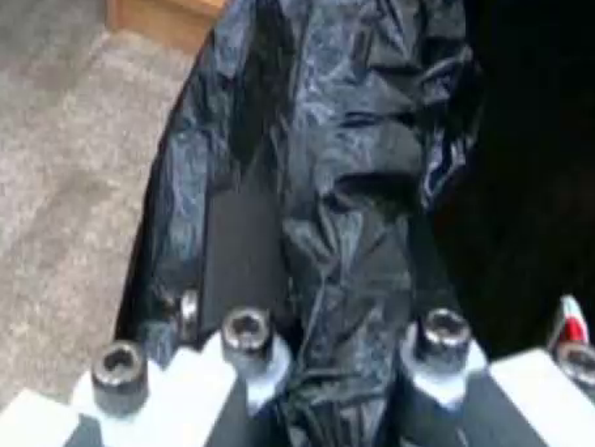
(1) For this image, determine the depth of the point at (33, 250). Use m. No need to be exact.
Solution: It's roughly 0.57 metres from the lens.
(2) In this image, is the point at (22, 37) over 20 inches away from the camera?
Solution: Yes
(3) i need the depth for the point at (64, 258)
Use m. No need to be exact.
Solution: Roughly 0.57 metres from the viewpoint.
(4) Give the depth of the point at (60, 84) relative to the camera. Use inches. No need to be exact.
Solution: About 28 inches.
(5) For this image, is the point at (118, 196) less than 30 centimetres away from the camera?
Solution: No
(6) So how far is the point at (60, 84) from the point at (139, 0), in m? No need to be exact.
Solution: About 0.13 metres, straight-line.
